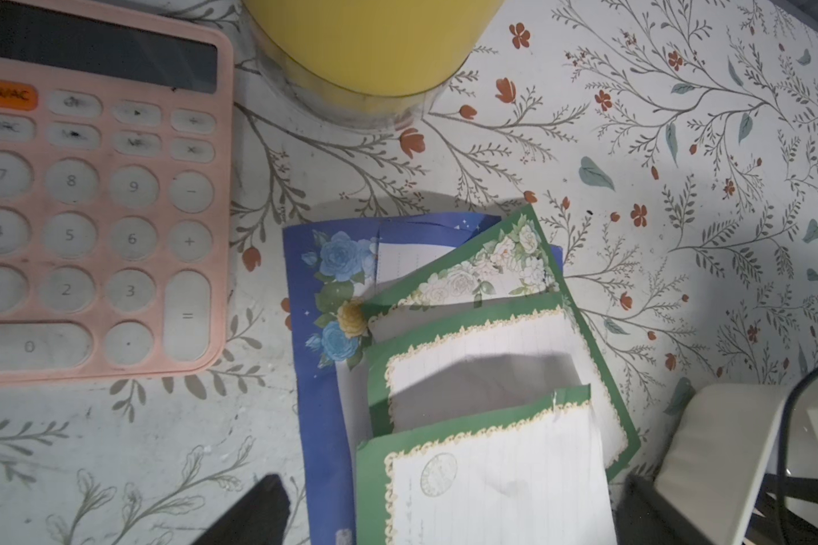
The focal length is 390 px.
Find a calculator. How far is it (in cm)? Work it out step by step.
Location: (91, 215)
Opposite edges: (82, 379), (99, 3)
Apparent size = √((99 − 82)² + (379 − 3)²) = 376 px
True size ≈ 13.8 cm
Distance = focal length × true size ÷ apparent size = 390 × 13.8 ÷ 376 = 14.3 cm
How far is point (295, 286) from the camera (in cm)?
18.4
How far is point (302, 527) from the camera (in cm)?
17.6
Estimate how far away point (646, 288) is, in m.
0.271
